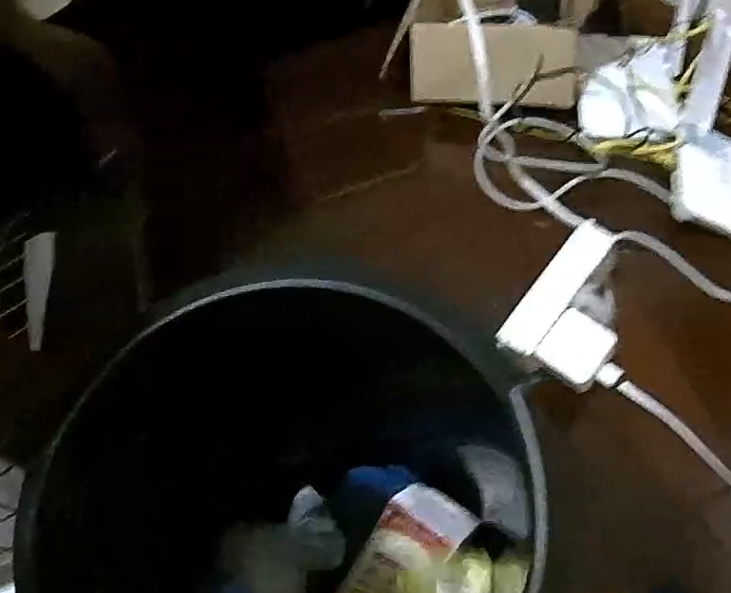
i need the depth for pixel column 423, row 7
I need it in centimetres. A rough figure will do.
Approximately 74 centimetres
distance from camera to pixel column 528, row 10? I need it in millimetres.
Approximately 758 millimetres
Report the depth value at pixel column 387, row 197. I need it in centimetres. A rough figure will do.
Approximately 63 centimetres
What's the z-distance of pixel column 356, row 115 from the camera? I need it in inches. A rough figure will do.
Approximately 29 inches
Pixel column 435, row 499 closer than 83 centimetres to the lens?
Yep
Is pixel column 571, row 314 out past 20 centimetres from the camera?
Yep
